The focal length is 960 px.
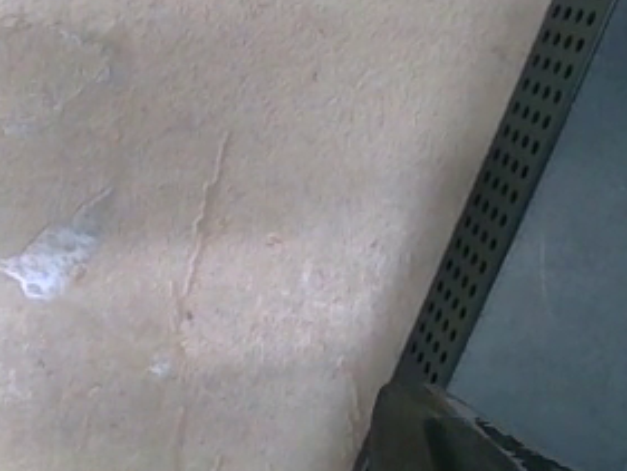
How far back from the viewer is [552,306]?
0.628 feet

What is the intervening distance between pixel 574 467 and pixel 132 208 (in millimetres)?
105

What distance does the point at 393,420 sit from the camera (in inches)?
5.80

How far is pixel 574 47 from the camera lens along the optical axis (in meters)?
0.184

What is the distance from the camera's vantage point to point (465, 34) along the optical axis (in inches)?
7.83

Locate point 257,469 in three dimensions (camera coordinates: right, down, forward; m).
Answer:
(-0.013, 0.054, 0.221)

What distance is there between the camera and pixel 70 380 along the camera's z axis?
20.6 centimetres

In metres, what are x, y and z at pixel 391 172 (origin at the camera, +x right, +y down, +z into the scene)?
(0.015, -0.013, 0.205)

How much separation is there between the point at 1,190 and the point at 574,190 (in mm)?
112

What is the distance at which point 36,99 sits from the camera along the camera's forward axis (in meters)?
0.187

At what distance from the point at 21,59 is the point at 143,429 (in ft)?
0.282

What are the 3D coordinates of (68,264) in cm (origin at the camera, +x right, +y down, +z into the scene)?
(-5.2, 0.6, 19.8)

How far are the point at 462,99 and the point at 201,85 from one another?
0.176 feet

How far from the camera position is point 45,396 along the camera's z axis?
0.677 ft

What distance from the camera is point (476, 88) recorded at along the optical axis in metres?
0.202

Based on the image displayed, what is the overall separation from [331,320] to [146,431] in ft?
0.160

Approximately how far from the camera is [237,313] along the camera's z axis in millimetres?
208

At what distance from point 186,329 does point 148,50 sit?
0.199 feet
